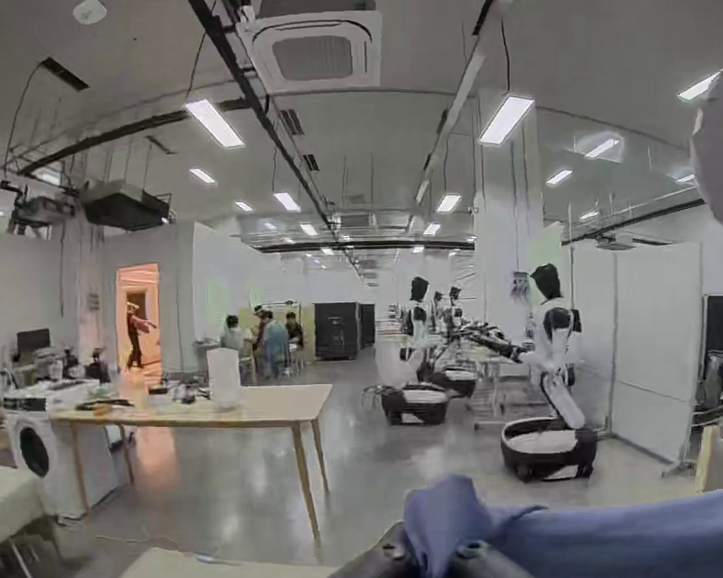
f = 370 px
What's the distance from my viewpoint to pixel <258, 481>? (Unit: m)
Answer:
2.529 m.
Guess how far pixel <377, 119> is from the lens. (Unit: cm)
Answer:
672.4 cm.
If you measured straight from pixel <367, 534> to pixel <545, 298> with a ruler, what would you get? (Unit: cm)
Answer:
200.4 cm.
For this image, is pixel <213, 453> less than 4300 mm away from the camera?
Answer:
Yes.
